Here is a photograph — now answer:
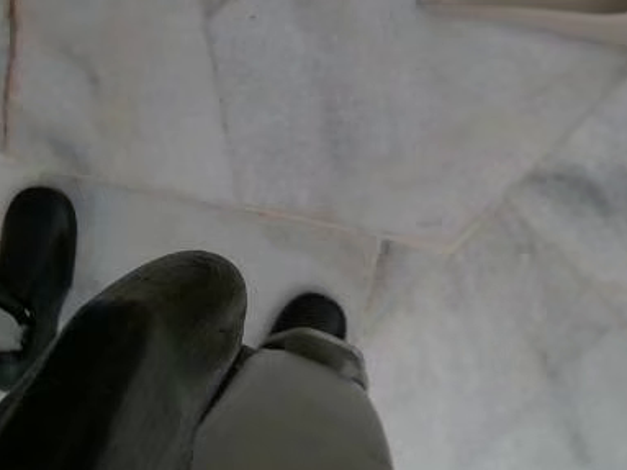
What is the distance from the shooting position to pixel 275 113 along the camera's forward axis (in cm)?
64.7

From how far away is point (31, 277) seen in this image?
0.614m

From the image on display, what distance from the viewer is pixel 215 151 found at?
0.649 meters

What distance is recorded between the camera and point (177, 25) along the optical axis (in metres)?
0.650

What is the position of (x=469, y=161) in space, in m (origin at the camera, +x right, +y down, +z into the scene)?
(0.153, -0.072, 0.638)

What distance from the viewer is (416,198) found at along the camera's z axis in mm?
641

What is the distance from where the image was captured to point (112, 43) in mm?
652

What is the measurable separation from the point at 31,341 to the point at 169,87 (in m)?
0.271

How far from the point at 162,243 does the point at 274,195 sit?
11.9 cm

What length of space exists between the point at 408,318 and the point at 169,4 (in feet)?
1.277

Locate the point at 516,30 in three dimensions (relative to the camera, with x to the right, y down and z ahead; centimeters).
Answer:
(19.9, -20.0, 63.3)

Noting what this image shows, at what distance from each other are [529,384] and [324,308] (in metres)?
0.212

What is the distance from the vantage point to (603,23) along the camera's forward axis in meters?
0.568

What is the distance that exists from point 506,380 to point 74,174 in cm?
46.9

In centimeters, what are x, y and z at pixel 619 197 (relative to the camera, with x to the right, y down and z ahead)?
(30.0, -3.6, 63.1)

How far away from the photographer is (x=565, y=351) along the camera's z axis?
633 mm

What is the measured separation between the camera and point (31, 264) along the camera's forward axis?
2.030ft

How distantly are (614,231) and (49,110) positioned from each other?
1.863 ft
